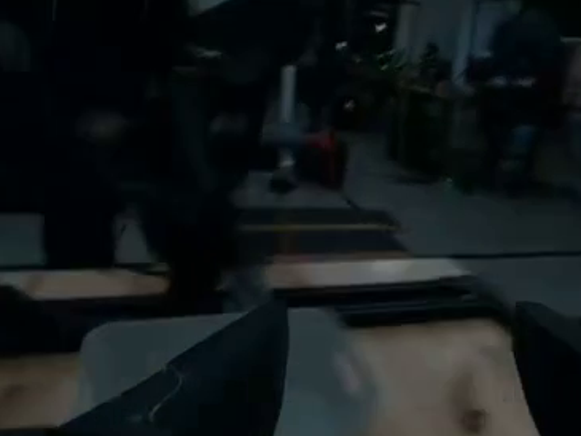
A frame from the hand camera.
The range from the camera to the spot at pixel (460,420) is 44.1 centimeters.
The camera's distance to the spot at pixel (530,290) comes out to 264.7 centimeters.
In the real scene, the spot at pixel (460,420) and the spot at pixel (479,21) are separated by 487.4 centimeters, point to point.
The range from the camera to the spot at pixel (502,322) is 61.0 centimeters.
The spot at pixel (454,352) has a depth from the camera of 54.8 centimeters.
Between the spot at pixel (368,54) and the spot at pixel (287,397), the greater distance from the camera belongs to the spot at pixel (368,54).
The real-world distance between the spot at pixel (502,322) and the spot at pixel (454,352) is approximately 10.4 centimeters.
